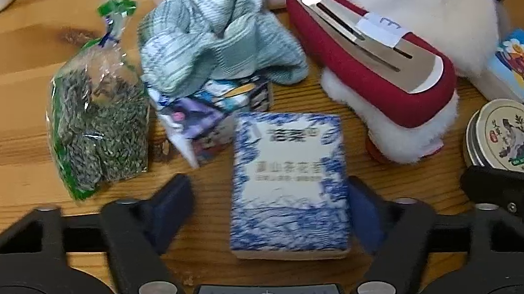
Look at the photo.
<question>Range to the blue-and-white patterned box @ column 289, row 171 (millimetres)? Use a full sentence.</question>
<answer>Measured from the camera, the blue-and-white patterned box @ column 289, row 171 is 142 millimetres away.</answer>
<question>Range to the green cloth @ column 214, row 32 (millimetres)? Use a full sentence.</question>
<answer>Measured from the camera, the green cloth @ column 214, row 32 is 172 millimetres away.</answer>
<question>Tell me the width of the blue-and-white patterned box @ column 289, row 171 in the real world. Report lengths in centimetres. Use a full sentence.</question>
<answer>A grasp on the blue-and-white patterned box @ column 289, row 171 requires a jaw opening of about 4.3 centimetres.</answer>
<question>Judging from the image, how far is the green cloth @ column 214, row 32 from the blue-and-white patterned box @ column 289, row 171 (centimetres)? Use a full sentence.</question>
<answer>Going straight from the green cloth @ column 214, row 32 to the blue-and-white patterned box @ column 289, row 171 covers 7.4 centimetres.</answer>
